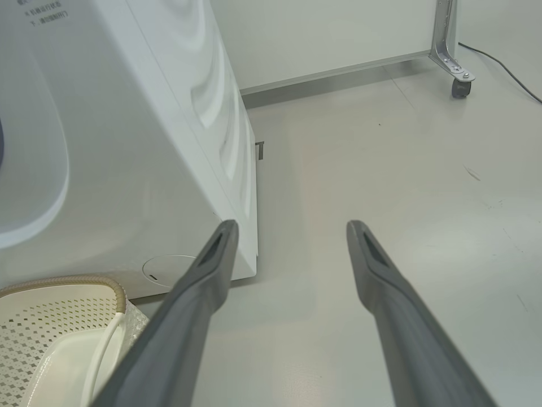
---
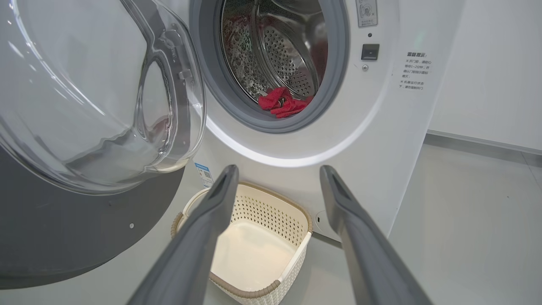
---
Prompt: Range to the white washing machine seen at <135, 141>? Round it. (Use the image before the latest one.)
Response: Maybe 25 cm.

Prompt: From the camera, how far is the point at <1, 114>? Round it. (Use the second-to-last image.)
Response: Somewhere near 24 cm.

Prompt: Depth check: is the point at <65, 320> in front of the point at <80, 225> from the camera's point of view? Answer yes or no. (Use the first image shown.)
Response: no

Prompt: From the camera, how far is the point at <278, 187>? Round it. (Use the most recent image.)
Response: Maybe 50 cm.

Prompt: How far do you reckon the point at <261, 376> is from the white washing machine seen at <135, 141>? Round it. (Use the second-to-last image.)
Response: Around 34 cm, point to point.

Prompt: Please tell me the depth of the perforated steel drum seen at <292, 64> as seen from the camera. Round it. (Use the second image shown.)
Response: Close to 71 cm.

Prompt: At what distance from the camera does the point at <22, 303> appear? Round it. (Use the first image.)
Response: Somewhere near 42 cm.

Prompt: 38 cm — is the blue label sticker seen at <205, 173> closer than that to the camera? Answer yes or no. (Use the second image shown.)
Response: no

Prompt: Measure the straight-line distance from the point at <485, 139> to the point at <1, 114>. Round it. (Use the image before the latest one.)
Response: Somewhere around 80 cm.

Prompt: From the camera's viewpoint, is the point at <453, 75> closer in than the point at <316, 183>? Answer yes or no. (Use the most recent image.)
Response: no

